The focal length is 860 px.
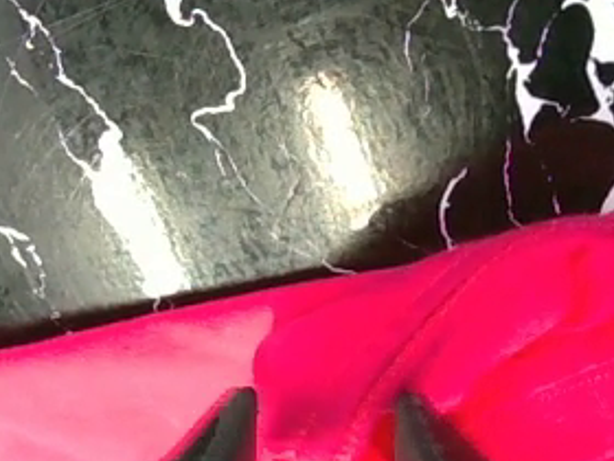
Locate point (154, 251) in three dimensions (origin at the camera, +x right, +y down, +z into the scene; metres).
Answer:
(-0.038, 0.005, 0.215)

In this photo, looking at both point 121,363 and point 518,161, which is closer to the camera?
point 518,161

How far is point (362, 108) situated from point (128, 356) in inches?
3.51

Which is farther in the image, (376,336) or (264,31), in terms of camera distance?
(264,31)

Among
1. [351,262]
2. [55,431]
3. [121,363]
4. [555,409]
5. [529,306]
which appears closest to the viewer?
[529,306]

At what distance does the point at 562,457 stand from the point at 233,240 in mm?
89

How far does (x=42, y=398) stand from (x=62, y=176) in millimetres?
63

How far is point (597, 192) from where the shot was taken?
168 mm

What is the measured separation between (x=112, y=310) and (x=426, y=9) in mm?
114

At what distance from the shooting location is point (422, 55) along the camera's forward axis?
0.563ft

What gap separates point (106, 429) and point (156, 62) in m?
0.101

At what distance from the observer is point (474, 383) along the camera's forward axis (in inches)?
6.24

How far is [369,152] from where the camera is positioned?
0.183 m

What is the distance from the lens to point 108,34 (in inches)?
7.72

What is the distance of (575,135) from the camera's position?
0.166 meters

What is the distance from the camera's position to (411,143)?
0.179m

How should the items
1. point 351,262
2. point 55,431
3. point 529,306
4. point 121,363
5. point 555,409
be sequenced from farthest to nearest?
1. point 55,431
2. point 121,363
3. point 351,262
4. point 555,409
5. point 529,306

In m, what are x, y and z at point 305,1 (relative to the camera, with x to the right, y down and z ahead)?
(0.000, -0.046, 0.176)

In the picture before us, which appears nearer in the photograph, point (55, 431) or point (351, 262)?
point (351, 262)

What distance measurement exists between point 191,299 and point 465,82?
8.9cm

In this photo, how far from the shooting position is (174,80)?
194 millimetres

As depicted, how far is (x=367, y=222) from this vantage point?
19.0 cm

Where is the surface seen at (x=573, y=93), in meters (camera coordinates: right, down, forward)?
(0.050, -0.026, 0.163)
